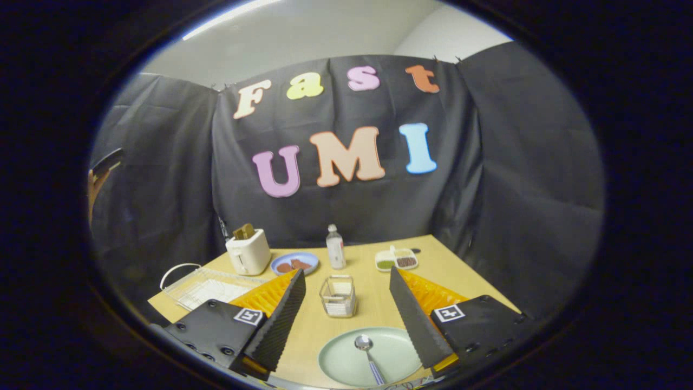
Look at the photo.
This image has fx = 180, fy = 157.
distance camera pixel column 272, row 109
0.855 m
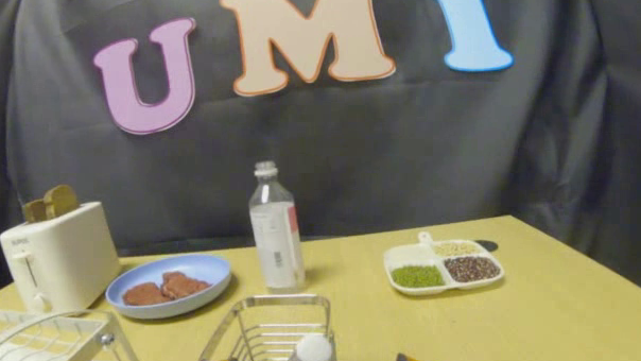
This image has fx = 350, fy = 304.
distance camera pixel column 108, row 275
0.526 m
